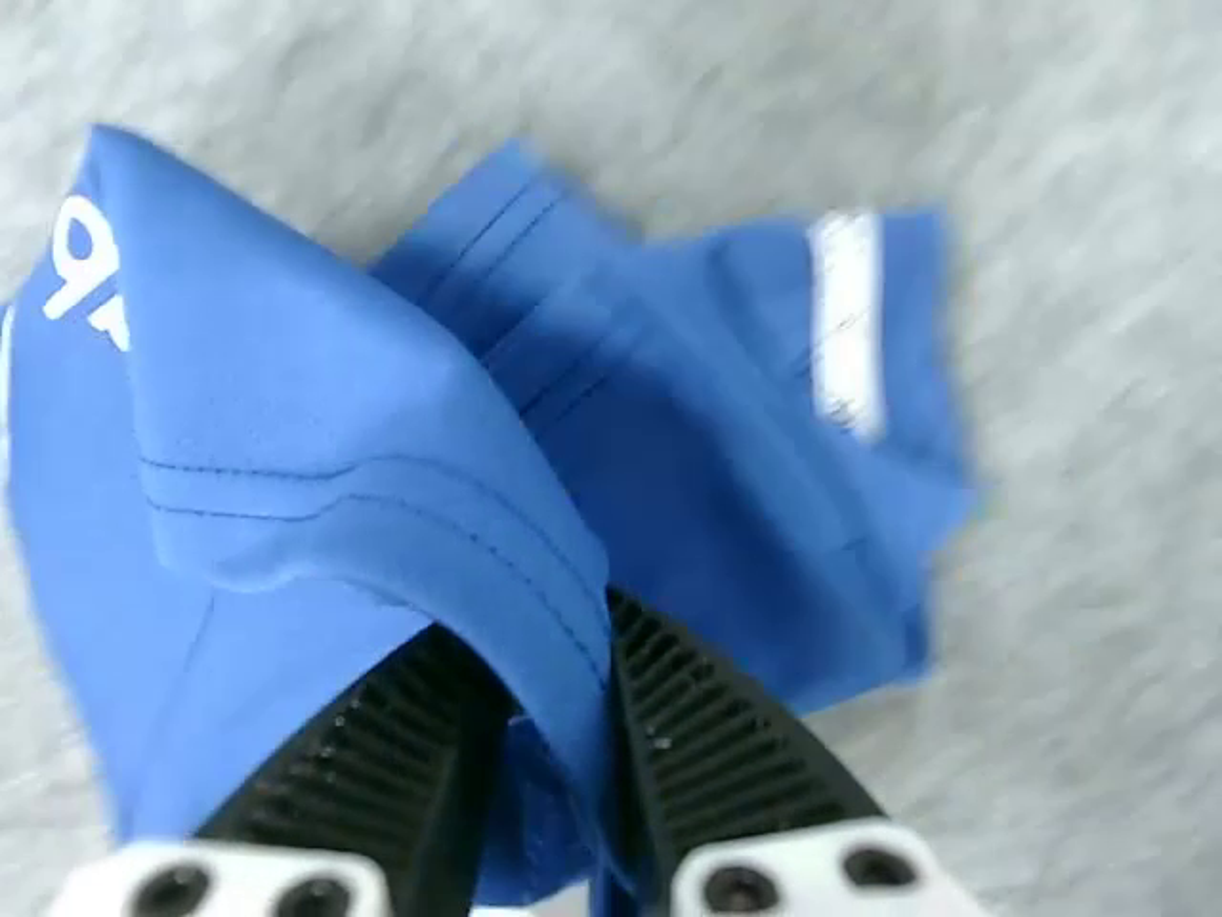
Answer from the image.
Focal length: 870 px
Range to the white label? Approximately 174 mm.
How long is the white label physically? My estimate is 47 mm.
